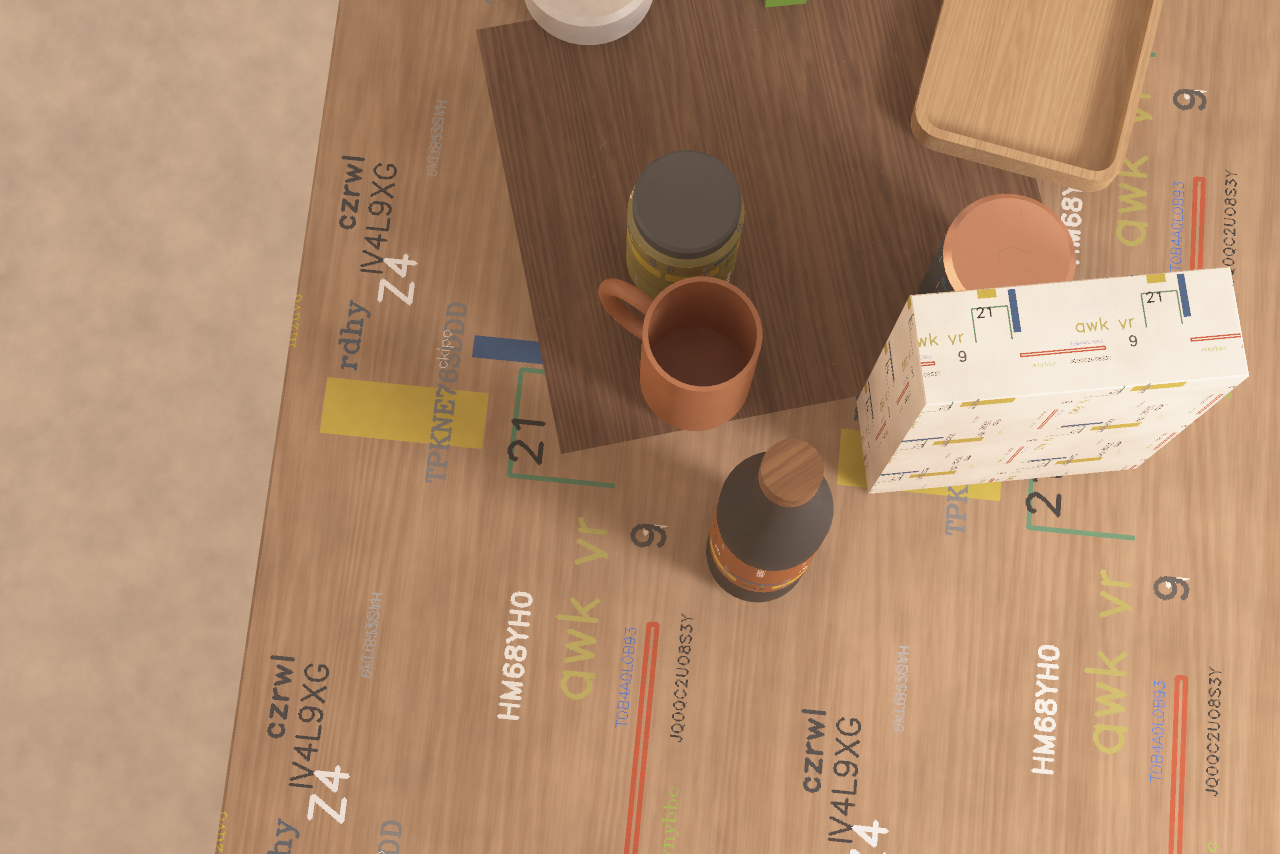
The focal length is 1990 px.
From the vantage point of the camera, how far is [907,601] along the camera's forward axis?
3.832 feet

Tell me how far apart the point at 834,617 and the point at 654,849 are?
0.556ft

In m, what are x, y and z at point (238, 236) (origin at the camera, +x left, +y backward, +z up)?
(0.420, -2.087, 0.199)

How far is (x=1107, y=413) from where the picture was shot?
1030mm

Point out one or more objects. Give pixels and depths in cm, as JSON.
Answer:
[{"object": "mug", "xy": [691, 347], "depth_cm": 119.7}, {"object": "box", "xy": [1047, 378], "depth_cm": 97.5}]

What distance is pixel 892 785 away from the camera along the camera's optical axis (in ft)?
3.751

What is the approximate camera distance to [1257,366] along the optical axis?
47.43 inches

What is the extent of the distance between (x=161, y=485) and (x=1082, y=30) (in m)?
1.130

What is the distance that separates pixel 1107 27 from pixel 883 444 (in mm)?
336

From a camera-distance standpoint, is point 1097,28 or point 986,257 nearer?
point 986,257

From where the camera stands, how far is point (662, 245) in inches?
43.53

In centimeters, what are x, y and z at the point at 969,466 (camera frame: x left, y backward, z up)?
(-18.7, -113.1, -2.2)

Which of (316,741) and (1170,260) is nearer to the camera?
(316,741)

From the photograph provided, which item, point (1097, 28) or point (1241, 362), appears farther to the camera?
point (1097, 28)

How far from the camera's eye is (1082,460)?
114.7cm

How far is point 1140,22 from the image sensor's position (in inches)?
49.28

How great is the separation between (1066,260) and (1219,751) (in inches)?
11.83

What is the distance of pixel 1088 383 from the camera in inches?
38.38
